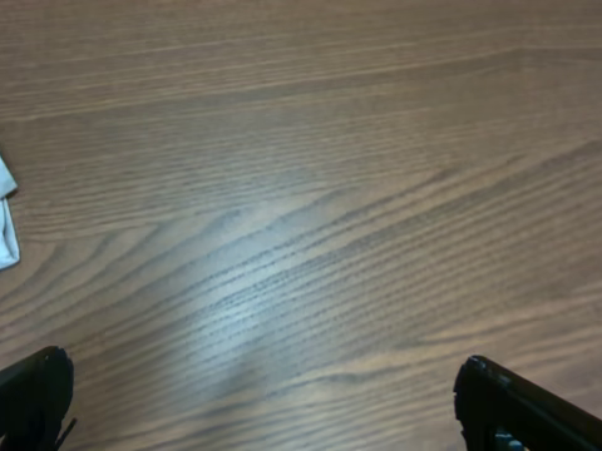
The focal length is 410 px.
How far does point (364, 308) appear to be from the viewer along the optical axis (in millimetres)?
293

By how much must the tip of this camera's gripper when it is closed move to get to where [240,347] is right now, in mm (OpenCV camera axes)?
(-31, 46, 168)

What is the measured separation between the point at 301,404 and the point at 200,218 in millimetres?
140

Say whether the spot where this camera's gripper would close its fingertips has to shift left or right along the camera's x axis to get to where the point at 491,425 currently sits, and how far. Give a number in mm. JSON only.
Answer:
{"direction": "right", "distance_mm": 48}

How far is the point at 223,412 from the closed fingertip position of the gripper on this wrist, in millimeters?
181

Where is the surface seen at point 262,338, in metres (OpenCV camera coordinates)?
(-0.026, 0.075, 0.269)

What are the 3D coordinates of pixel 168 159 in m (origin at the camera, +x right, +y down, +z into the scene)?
(-0.094, -0.047, 0.282)

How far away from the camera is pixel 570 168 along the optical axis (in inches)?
14.95

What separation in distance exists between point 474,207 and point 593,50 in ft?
0.78

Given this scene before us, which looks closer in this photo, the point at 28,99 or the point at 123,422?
the point at 123,422

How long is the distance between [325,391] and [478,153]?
0.765ft

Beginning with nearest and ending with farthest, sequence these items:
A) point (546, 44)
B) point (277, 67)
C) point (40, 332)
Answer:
point (40, 332), point (277, 67), point (546, 44)

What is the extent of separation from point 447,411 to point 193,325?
0.18 metres

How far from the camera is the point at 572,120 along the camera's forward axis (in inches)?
15.59

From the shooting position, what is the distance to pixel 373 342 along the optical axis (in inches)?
11.36

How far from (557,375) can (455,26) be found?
1.013 feet

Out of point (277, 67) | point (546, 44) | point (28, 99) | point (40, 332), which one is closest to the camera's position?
point (40, 332)

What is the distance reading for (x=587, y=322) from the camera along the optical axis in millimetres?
342

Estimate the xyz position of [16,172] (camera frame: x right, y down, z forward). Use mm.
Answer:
(-187, -35, 252)

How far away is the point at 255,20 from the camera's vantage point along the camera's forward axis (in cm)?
33.2

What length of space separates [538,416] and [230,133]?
0.27 meters

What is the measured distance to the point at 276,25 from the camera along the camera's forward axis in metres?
0.34

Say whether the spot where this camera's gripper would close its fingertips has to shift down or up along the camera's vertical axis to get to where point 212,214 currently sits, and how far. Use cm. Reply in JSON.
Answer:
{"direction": "up", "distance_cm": 4.1}

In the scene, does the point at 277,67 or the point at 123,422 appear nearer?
the point at 123,422

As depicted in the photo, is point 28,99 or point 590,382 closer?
point 28,99

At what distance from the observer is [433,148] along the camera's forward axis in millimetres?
345

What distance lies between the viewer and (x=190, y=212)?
0.908ft
